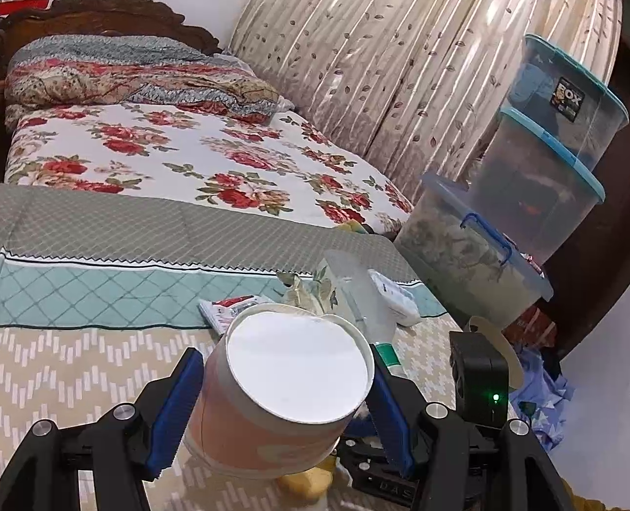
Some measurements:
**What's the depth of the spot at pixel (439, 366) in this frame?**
The spot at pixel (439, 366) sits about 404 mm away.

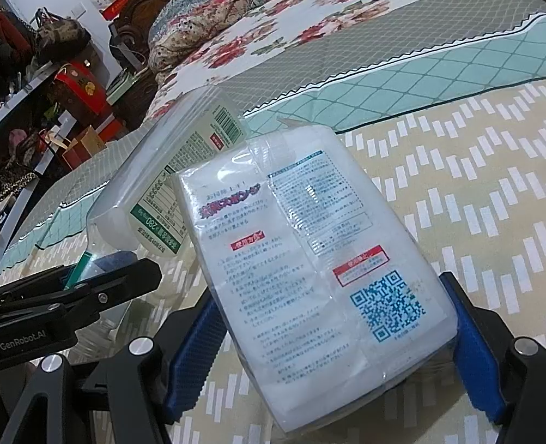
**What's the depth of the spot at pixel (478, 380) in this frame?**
The spot at pixel (478, 380) sits about 64 mm away.

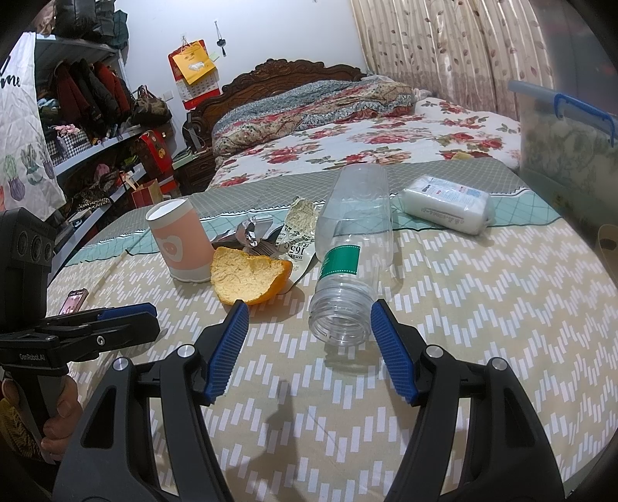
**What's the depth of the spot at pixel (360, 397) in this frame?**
The spot at pixel (360, 397) sits about 123 mm away.

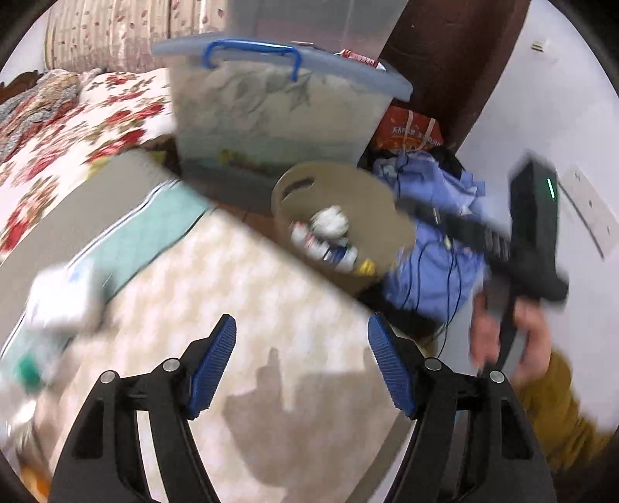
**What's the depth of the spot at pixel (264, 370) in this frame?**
The spot at pixel (264, 370) sits about 169 mm away.

